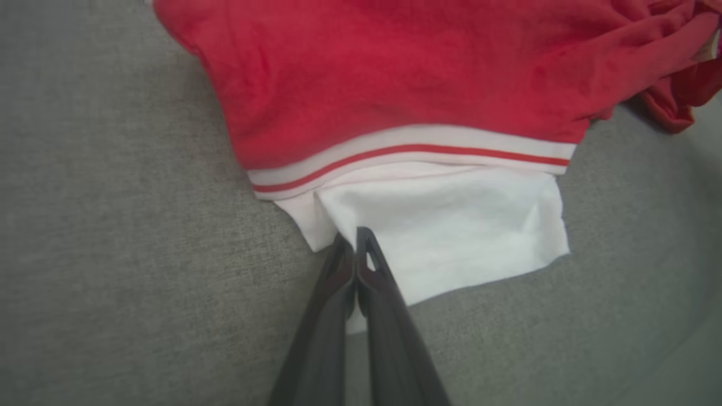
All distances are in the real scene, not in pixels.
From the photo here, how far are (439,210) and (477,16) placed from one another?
0.08 m

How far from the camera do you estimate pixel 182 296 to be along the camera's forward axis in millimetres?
88

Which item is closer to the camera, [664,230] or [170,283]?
[170,283]

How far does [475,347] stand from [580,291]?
2.95 inches

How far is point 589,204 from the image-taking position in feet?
0.54

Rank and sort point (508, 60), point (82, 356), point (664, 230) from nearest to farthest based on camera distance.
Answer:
point (82, 356), point (508, 60), point (664, 230)

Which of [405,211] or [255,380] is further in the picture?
[405,211]

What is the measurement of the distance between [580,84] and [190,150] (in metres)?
0.18

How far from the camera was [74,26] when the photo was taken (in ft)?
0.35

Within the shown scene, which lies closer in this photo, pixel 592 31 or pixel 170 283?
pixel 170 283

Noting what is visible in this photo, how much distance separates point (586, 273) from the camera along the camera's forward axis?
5.82 inches

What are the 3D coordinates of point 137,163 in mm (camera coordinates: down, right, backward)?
(-19, -79, -96)

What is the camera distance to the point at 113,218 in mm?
88

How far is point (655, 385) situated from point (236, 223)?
0.24 meters

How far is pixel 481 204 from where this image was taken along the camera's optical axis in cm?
12.4

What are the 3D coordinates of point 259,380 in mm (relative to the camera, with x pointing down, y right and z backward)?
(54, -33, -88)

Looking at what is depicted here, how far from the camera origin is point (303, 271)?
0.10 metres

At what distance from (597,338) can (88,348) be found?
21.6 cm

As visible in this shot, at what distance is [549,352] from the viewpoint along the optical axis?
12.9 centimetres

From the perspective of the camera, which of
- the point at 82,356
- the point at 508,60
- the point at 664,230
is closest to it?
the point at 82,356

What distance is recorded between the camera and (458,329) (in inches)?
4.56

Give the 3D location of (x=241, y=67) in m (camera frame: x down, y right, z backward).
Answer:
(-0.043, -0.034, -0.079)

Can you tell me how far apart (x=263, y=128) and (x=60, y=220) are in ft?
0.23
